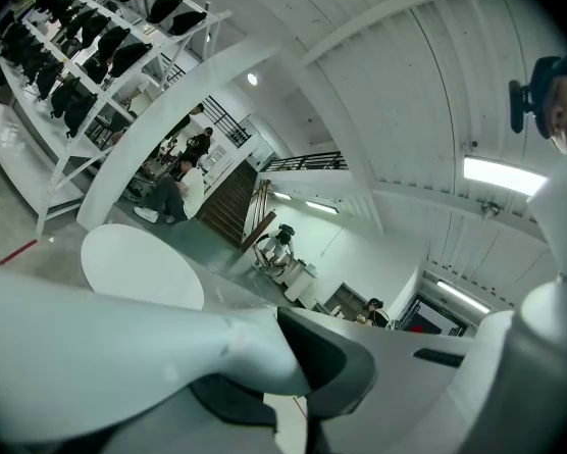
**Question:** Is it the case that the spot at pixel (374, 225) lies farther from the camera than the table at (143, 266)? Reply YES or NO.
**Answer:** YES

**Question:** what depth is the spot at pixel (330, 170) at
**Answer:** about 331cm

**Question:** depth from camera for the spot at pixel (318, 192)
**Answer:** about 414cm

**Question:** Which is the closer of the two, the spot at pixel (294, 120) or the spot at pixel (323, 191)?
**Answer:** the spot at pixel (323, 191)

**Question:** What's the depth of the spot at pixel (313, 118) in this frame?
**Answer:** about 588cm

